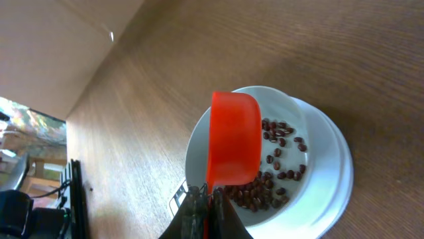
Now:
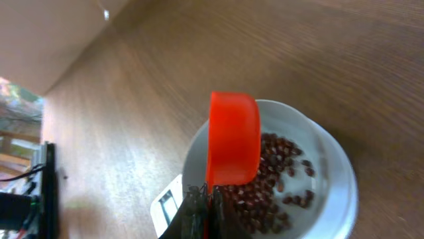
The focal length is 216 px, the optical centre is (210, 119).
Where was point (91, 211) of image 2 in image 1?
[116, 216]
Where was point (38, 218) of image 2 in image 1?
[71, 227]
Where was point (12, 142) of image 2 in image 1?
[45, 167]
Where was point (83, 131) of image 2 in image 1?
[102, 145]
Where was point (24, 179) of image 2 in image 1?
[56, 195]
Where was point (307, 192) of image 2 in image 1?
[301, 166]
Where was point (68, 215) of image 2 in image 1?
[97, 222]
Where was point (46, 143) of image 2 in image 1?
[72, 161]
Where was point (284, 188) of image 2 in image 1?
[280, 165]
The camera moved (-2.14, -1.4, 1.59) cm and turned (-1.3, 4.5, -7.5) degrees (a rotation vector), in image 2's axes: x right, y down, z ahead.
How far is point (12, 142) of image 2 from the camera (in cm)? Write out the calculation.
Match in image 1: (45, 167)
Lens distortion: small
With the camera's turn undone = (45, 167) rotated by (1.3, -4.5, 7.5) degrees = (12, 141)
Disparity in y = 141 - 142 = -1 px, too small to triangulate
Estimated depth: about 165.1 cm
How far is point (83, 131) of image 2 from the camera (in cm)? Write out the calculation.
Match in image 1: (102, 145)
Lens distortion: small
With the camera's turn undone = (102, 145) rotated by (1.3, -4.5, 7.5) degrees = (78, 125)
Disparity in y = 125 - 131 = -6 px, too small to triangulate
Estimated depth: about 51.8 cm
